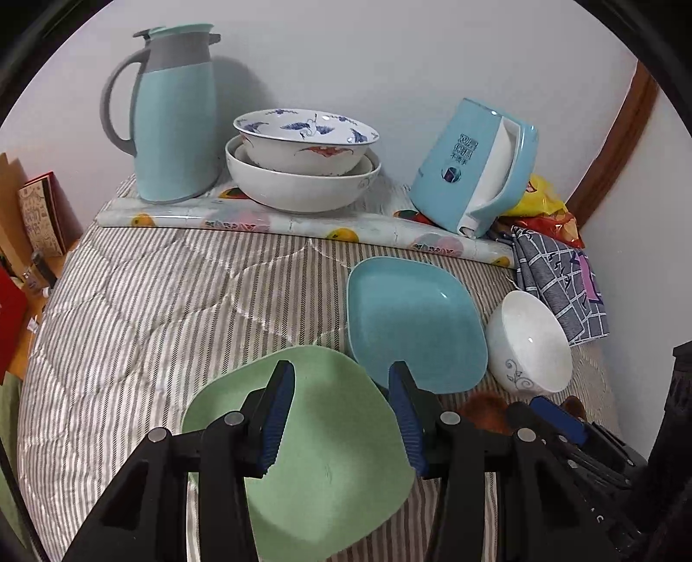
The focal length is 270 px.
> depth check: the surface at (396, 490) beyond the surface at (353, 291)?
no
> Range to the surface at (324, 389), in cm?
~18 centimeters
> What is the Euclidean distance between the surface at (324, 389) and the surface at (353, 291), in cm?
~10 centimeters
> depth of the surface at (179, 383)
Give it in cm.
~18 centimeters
> What depth does the camera see the surface at (431, 118) at, in cm?
~35 centimeters
